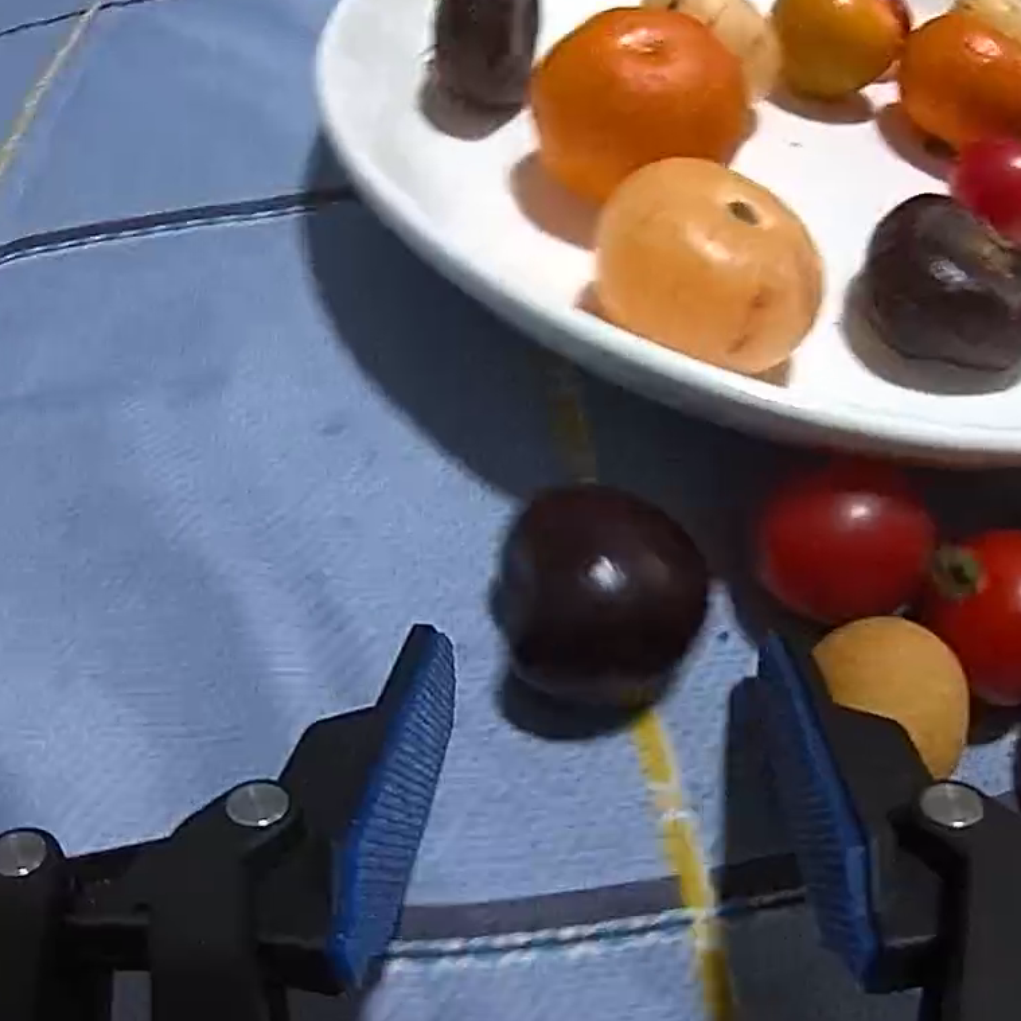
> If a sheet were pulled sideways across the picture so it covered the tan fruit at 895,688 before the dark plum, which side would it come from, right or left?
Right
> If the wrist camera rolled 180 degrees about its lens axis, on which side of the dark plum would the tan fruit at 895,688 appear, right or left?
Left
